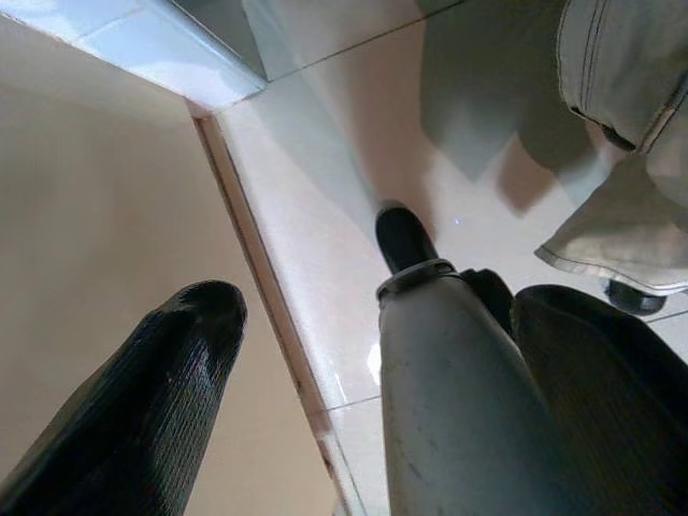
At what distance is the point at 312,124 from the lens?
60.8 cm

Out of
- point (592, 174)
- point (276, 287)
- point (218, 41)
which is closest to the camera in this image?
point (218, 41)

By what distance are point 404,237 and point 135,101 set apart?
0.359 metres

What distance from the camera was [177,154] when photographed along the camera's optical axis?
20.16 inches

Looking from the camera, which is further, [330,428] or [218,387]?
[330,428]

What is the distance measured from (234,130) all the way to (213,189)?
103 millimetres

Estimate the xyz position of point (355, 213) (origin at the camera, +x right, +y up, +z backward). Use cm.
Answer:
(0.8, 6.4, -62.8)

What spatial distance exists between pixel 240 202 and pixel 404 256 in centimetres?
25.4

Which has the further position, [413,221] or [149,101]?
[413,221]

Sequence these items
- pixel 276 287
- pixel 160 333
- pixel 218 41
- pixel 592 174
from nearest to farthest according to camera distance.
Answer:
pixel 160 333 → pixel 218 41 → pixel 592 174 → pixel 276 287

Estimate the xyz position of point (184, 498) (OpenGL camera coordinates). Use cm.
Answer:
(-2.8, -4.1, -7.3)

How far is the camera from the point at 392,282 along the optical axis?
0.923ft

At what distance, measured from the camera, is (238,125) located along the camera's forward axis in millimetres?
622

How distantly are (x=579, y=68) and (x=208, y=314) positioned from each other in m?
0.339

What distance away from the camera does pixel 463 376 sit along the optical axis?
0.455 ft

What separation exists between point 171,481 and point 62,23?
0.419 meters

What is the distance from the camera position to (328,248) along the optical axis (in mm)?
644

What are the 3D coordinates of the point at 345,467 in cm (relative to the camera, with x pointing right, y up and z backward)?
(-0.7, -34.7, -72.6)

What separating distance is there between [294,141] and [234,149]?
0.089 metres

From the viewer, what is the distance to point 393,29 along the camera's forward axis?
56.7 centimetres

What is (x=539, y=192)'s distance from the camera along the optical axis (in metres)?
0.590

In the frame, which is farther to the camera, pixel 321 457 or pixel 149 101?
pixel 321 457

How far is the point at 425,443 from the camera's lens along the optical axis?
0.122 metres
